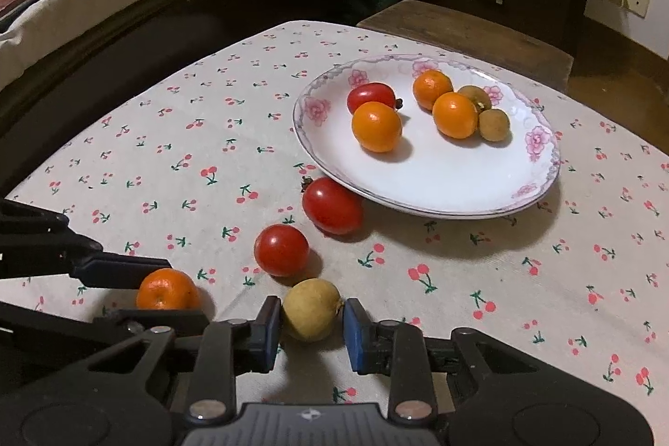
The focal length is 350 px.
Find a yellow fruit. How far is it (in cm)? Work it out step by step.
Pixel: (310, 309)
Endpoints: (299, 340), (320, 278)
Size in the image = √((320 - 299)² + (340 - 278)²) = 65 px
Physical size ≈ 2.7 cm
Depth = focal length · physical size / size in the image = 350 · 2.7 / 65 = 14.5 cm
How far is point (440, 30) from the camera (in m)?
0.38
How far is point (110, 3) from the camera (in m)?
0.29
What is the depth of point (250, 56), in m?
0.36
